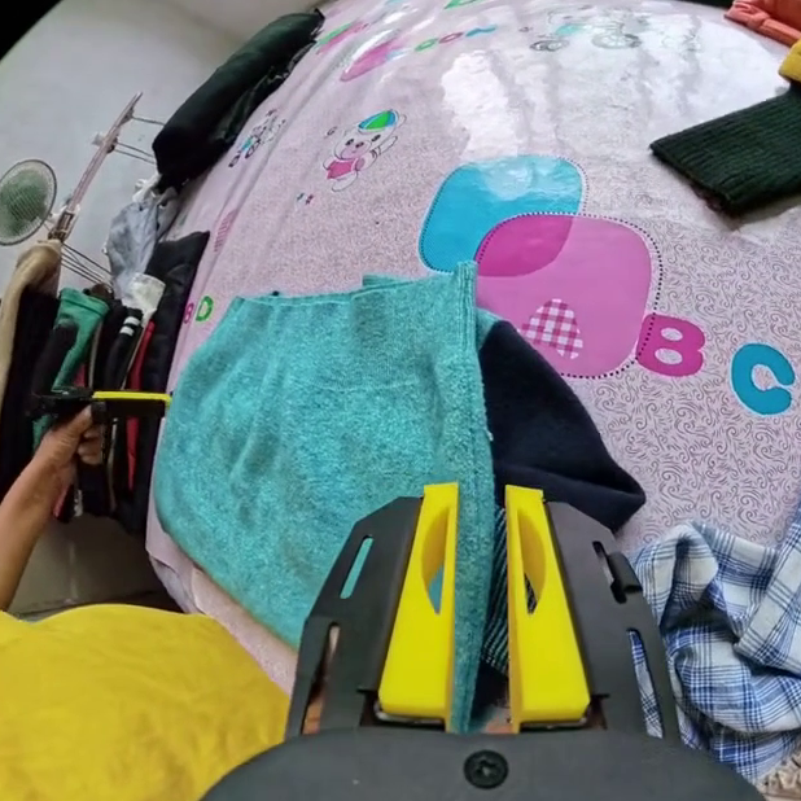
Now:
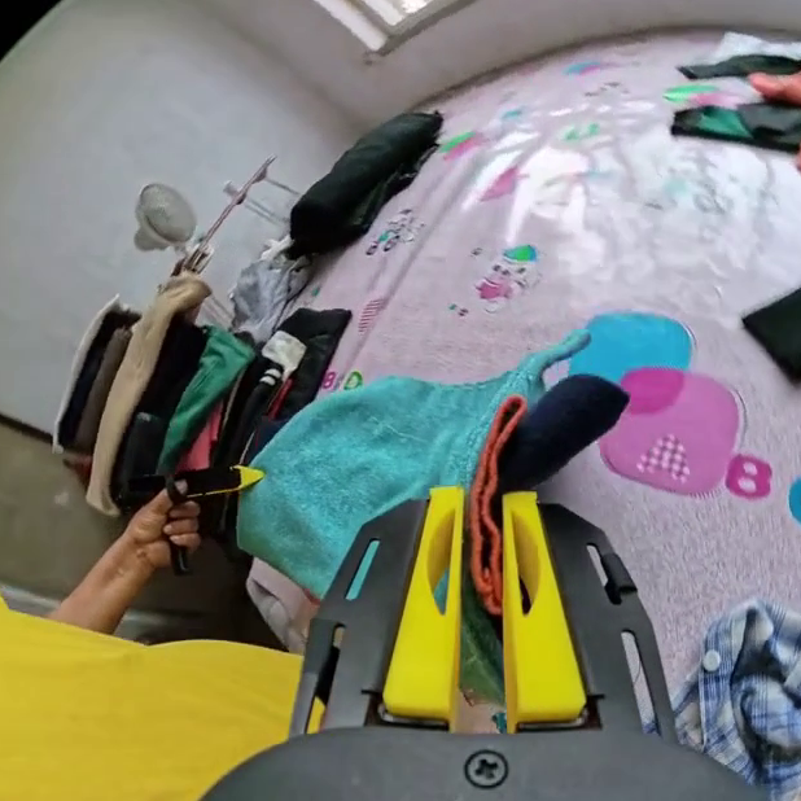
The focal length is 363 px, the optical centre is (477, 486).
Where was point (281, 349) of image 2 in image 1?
[139, 292]
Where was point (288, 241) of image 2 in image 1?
[156, 176]
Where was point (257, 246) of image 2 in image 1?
[130, 190]
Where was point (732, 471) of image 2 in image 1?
[646, 339]
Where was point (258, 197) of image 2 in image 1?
[131, 140]
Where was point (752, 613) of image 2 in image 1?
[685, 545]
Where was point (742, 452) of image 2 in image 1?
[658, 313]
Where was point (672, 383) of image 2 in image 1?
[556, 232]
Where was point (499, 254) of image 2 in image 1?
[354, 127]
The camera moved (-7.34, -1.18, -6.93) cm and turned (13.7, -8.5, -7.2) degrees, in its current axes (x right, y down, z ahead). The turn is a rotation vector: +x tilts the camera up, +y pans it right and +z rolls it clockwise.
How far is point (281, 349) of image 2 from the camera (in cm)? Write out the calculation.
Same point in image 1: (139, 292)
Lens distortion: too large to triangulate
Depth ≈ 57.7 cm
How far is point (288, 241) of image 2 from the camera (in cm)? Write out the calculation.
Same point in image 1: (156, 176)
Lens distortion: too large to triangulate
Depth ≈ 86.1 cm
